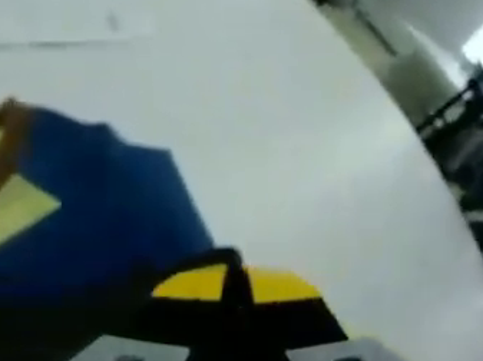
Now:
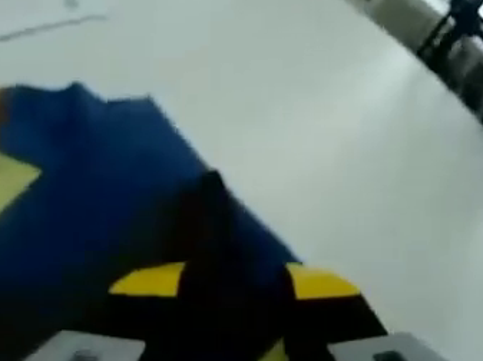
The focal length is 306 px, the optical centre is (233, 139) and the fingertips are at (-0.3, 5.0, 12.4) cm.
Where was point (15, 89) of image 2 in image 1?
[44, 113]
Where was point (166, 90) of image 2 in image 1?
[182, 138]
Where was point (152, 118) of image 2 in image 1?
[167, 173]
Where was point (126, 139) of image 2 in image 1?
[141, 190]
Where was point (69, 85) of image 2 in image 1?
[97, 123]
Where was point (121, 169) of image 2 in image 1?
[131, 218]
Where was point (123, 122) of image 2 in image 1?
[141, 172]
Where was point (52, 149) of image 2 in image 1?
[71, 184]
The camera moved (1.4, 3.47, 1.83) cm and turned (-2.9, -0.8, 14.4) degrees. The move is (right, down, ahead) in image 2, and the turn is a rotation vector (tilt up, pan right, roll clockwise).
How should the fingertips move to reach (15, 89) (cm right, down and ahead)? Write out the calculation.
In image 1: (44, 113)
Lens distortion: too large to triangulate
Estimated depth ≈ 15.1 cm
Right of the camera ≈ -13.5 cm
Down from the camera ≈ -3.0 cm
From the fingertips = (right, down, depth) - fingertips = (-13.5, -3.0, 15.1) - (-0.3, 5.0, 12.4) = (-13.2, -8.0, 2.7) cm
Is that point where the fingertips would close? no
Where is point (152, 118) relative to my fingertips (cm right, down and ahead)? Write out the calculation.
In image 1: (167, 173)
Lens distortion: small
With the camera's turn undone = (167, 173) rotated by (2.9, 0.8, -14.4) degrees = (180, 172)
Parallax in y = 172 - 118 = 54 px
Pixels from centre = 172 - 139 = 33 px
Depth = (focal length · move down - pixels from centre · move ahead) / parallax = (306 · 3.47 - 33 · 1.83) / 54 = (1061.82 - 60.39) / 54 = 1001.43 / 54 = 18.5 cm
Right of the camera = (x - centre x) · depth / focal length = (152 - 233) · 18.5 / 306 = -4.9 cm
Down from the camera = (y - centre y) · depth / focal length = (118 - 139) · 18.5 / 306 = -1.3 cm
From the fingertips = (right, down, depth) - fingertips = (-4.9, -1.3, 18.5) - (-0.3, 5.0, 12.4) = (-4.6, -6.3, 6.1) cm
Is that point where the fingertips would close? no
